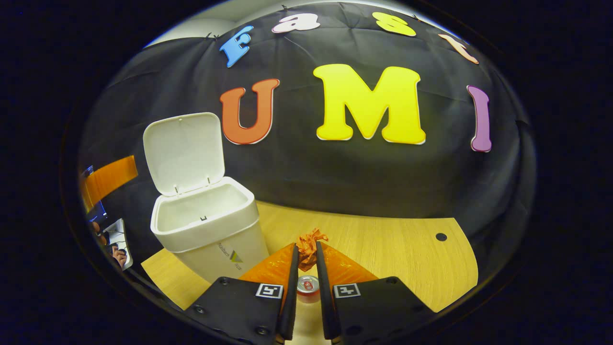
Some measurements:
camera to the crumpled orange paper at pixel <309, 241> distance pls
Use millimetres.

approx. 139 mm

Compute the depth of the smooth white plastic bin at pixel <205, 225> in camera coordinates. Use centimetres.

approx. 18.1 cm

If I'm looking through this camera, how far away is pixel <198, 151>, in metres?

approx. 0.284 m

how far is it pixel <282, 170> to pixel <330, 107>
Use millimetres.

approx. 312 mm

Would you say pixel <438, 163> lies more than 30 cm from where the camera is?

yes

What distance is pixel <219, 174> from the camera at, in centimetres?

approx. 34.0 cm

